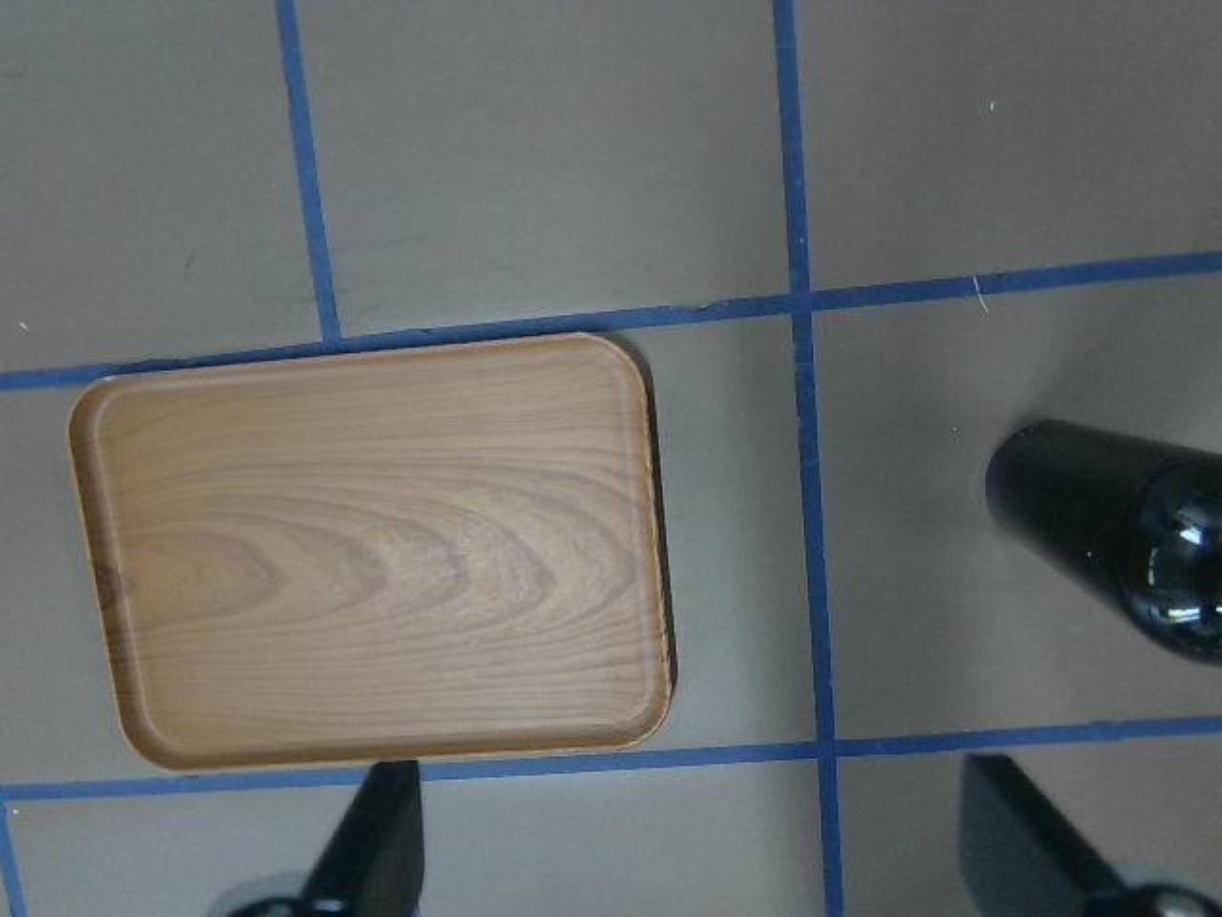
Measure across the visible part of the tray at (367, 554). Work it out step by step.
Real size ~ 31.4 cm
Opposite edges: (97, 584), (660, 535)
Size in pixels = sqrt((660 - 97)**2 + (584 - 535)**2) = 565 px
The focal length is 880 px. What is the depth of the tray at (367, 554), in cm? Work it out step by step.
Depth = focal length * real size / size in pixels = 880 * 31.4 / 565 = 48.9 cm
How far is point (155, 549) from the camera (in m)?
0.487
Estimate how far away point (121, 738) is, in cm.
51.0
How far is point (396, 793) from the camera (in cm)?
13.4
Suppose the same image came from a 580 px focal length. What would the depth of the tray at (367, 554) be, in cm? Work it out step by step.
Depth = focal length * real size / size in pixels = 580 * 31.4 / 565 = 32.2 cm
